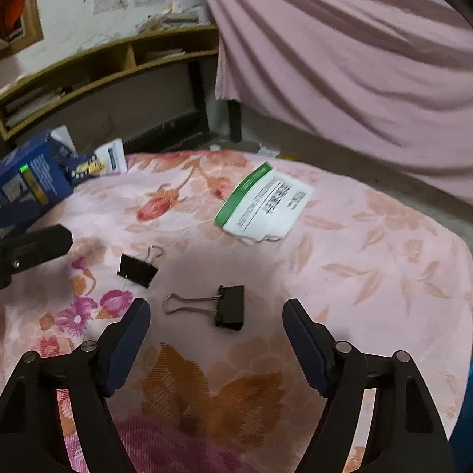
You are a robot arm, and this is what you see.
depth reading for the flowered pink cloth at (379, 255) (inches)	5
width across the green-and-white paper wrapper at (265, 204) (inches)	2
